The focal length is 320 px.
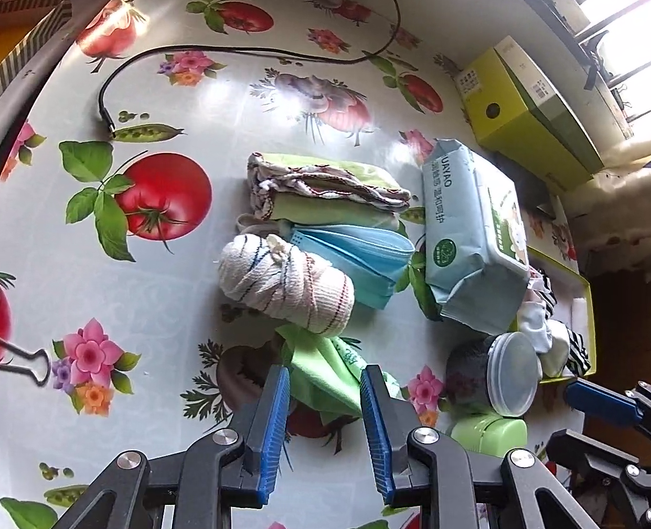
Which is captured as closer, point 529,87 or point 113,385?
point 113,385

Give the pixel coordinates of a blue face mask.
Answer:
(355, 250)

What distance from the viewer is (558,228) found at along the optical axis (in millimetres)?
475

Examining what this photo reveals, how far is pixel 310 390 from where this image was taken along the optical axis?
186 millimetres

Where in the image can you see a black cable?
[239,49]

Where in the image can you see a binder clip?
(9,362)

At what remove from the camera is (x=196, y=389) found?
0.172 m

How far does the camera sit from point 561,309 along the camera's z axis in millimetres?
387

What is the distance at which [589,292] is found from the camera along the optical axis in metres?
0.406

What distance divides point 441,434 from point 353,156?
0.249m

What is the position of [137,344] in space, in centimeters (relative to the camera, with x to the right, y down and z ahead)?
(-11.2, 4.5, 16.4)

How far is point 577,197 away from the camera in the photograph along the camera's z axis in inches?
19.65

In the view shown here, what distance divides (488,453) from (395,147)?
29.1 centimetres

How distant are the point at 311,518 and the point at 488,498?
17.2 centimetres

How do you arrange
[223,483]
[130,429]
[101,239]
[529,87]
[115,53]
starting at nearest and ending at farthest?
[223,483], [130,429], [101,239], [115,53], [529,87]

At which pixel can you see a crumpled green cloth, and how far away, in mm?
(318,362), 189 mm

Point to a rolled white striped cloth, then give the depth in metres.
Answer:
(287, 283), 0.171 metres

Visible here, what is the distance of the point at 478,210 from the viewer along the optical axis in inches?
9.52

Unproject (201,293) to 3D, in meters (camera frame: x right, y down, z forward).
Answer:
(-0.077, 0.017, 0.190)

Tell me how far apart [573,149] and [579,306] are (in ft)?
0.819

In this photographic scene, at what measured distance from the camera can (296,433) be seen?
0.622 ft

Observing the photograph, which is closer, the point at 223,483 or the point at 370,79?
the point at 223,483
